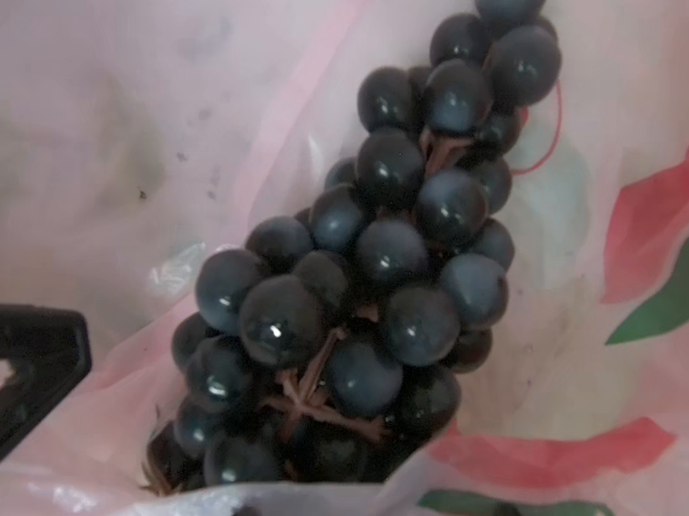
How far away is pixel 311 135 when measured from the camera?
14.7 cm

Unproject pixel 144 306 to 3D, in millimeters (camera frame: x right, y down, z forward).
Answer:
(-67, 16, 152)

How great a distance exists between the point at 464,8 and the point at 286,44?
5.8cm

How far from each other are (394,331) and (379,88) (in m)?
0.063

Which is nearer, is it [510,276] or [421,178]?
[421,178]

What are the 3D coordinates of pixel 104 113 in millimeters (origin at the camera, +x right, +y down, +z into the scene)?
(-79, -44, 155)

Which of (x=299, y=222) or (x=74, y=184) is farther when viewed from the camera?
(x=74, y=184)

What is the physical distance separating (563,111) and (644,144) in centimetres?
2.7

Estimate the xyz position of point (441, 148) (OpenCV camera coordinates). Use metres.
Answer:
(0.027, -0.028, 0.122)

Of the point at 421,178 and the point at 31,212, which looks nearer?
the point at 421,178

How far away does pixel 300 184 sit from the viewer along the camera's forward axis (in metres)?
0.147

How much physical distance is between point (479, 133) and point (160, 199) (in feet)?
0.341

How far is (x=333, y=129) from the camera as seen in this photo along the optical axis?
0.146m

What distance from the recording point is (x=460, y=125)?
0.115 metres

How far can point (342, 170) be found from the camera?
0.131 m

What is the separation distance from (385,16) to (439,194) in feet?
0.225

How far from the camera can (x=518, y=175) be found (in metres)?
0.139

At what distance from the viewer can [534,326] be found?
138mm

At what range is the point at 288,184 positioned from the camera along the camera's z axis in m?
0.147

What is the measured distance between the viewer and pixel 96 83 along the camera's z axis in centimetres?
15.6

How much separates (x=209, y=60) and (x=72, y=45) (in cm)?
4.7
